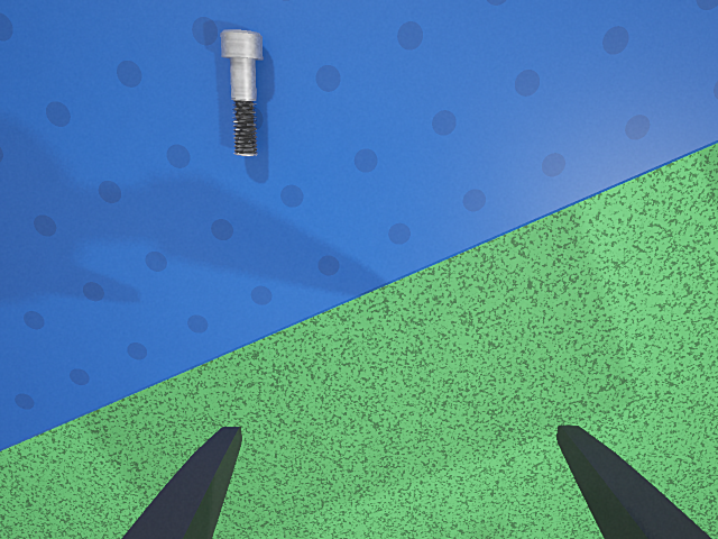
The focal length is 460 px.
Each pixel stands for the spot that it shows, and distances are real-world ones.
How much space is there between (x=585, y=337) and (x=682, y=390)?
0.298 metres

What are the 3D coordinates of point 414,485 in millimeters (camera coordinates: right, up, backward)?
(149, -578, -1224)

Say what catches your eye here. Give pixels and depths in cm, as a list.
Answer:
- bolt (242, 84): 17.7 cm

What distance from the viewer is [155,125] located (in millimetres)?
194

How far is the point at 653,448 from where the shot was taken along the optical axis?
117.3 cm

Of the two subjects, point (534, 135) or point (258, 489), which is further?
point (258, 489)

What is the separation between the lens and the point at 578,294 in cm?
102.4

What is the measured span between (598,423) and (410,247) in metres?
1.169

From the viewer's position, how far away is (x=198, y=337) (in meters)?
0.230

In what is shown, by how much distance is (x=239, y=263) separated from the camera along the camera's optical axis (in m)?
0.216

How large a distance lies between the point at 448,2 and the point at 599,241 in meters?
0.938

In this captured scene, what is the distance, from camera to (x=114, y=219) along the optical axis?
209 mm

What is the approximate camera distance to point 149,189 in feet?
0.669

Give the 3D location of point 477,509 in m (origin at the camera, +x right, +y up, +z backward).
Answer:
(0.324, -0.656, -1.251)

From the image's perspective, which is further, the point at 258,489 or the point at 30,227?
the point at 258,489

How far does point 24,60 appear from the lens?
0.186m

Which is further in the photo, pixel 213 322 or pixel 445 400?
pixel 445 400

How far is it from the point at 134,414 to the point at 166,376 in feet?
3.513
